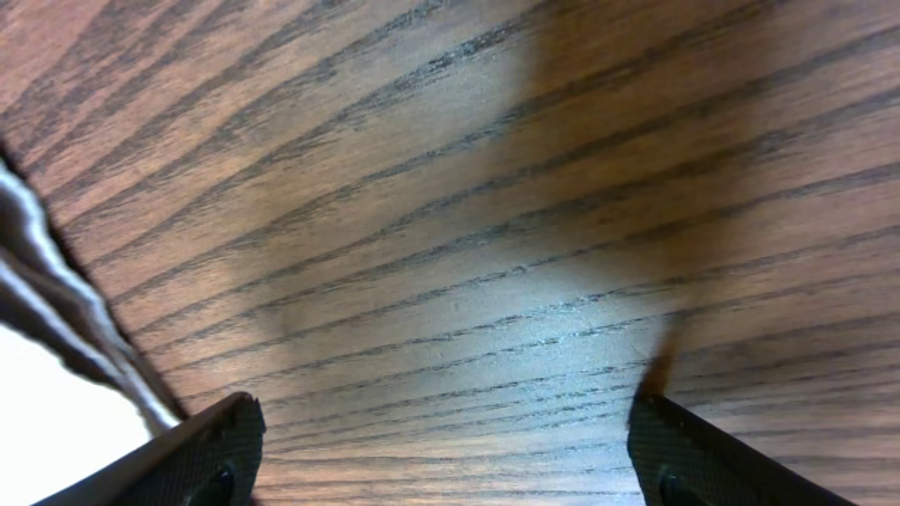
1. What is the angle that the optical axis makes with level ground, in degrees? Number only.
60
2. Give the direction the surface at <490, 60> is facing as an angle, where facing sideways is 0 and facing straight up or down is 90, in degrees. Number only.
90
